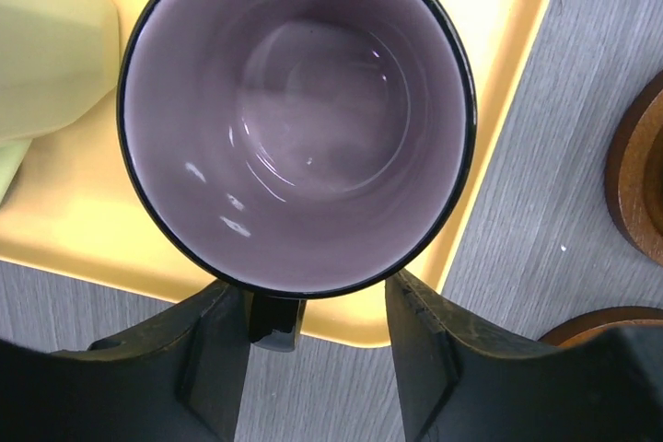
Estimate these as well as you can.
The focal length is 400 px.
Projected onto the approach axis, the distance from the fingertips to the yellow tray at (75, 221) comes to 5.3 centimeters.
The lateral offset of the yellow tray from the gripper fingertips is 13.1 centimeters to the left.
Ignoring sideways offset, the mauve cup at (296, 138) is ahead of the fingertips along the tool axis by 3.9 centimeters.
The left/right displacement of the mauve cup relative to the tool tip is 0.9 centimeters to the left.
